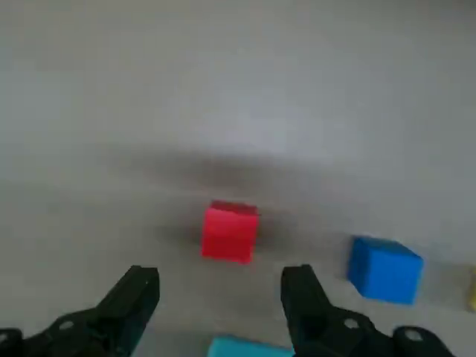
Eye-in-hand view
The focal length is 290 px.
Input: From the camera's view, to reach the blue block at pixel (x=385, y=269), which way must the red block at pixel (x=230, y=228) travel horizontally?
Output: right
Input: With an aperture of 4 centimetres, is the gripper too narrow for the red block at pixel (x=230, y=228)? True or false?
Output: true
